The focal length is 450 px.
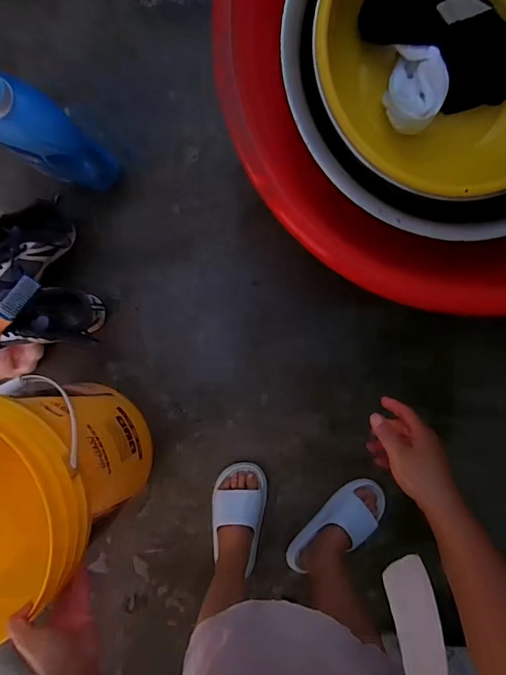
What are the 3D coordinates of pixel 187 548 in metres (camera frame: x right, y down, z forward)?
(-0.146, 0.474, 1.007)

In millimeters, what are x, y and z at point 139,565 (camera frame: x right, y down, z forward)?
(-249, 503, 989)

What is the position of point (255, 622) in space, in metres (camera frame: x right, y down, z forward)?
(0.005, 0.419, 0.653)

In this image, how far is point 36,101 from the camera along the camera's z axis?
0.710m

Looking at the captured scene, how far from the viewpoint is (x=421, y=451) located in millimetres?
477

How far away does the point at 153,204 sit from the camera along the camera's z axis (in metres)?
0.931

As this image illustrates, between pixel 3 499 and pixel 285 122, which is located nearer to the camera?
pixel 285 122

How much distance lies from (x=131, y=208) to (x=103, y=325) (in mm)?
244

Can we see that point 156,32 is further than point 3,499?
Yes

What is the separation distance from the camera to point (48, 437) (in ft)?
1.904

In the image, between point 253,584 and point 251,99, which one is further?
point 253,584

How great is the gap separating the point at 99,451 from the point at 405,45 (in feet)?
2.353

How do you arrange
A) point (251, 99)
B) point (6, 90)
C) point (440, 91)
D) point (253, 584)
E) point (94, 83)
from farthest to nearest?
1. point (253, 584)
2. point (94, 83)
3. point (6, 90)
4. point (440, 91)
5. point (251, 99)

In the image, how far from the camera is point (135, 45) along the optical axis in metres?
0.913

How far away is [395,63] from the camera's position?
0.648 m

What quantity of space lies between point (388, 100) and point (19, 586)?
0.908 meters

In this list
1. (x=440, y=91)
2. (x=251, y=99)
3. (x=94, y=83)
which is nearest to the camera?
(x=251, y=99)

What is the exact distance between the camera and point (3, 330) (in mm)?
825

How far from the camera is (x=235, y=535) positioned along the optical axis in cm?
93.6

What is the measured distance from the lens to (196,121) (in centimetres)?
93.4

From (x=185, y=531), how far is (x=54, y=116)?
84.5cm

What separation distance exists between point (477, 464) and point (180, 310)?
0.784m

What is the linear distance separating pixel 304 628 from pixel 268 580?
1.229 ft
